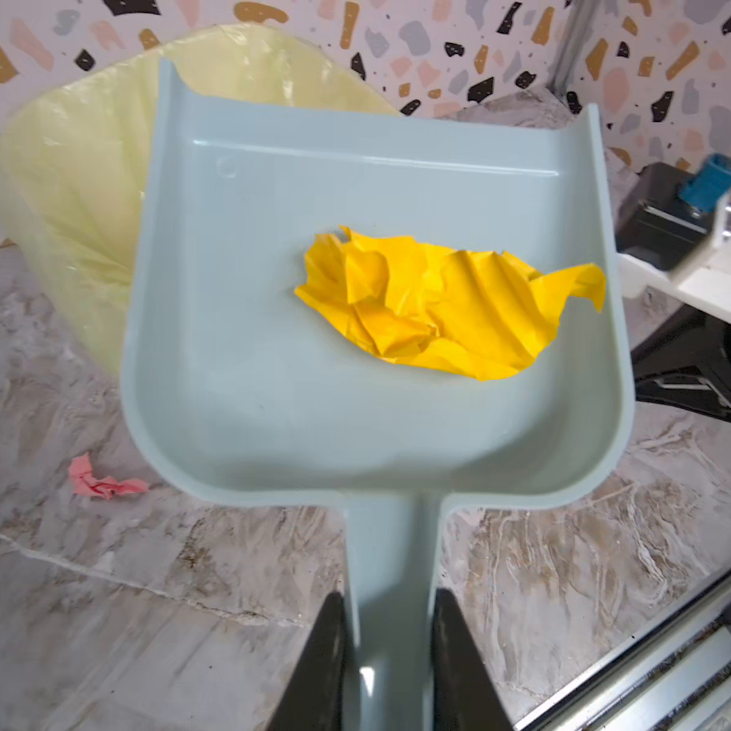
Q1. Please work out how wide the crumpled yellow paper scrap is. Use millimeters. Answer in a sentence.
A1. The span of the crumpled yellow paper scrap from edge to edge is 35 mm.

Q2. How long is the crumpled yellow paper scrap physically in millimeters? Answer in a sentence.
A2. End to end, the crumpled yellow paper scrap spans about 76 mm.

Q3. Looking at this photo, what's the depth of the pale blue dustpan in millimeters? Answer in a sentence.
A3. The depth of the pale blue dustpan is 119 mm.

